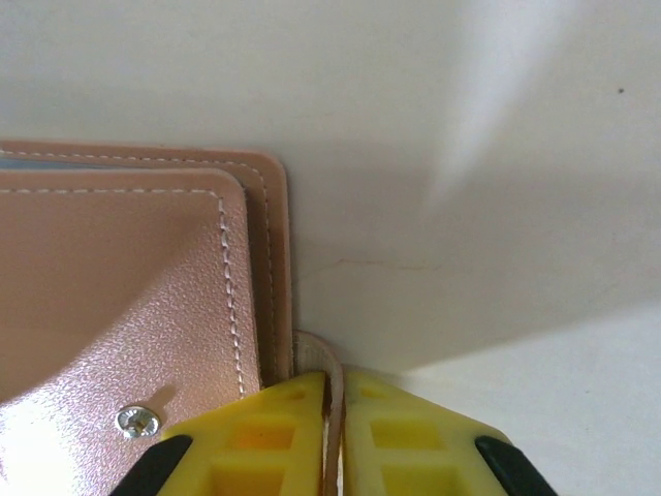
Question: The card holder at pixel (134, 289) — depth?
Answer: Around 72 mm.

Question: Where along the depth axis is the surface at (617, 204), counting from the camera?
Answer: Its depth is about 70 mm.

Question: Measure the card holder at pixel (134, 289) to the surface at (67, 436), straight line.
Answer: roughly 42 mm

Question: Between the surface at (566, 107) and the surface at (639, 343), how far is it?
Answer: 51 mm or so.

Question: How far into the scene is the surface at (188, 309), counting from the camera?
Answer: I'd estimate 73 mm.

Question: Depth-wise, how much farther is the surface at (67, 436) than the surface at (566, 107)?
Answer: Roughly 22 mm.

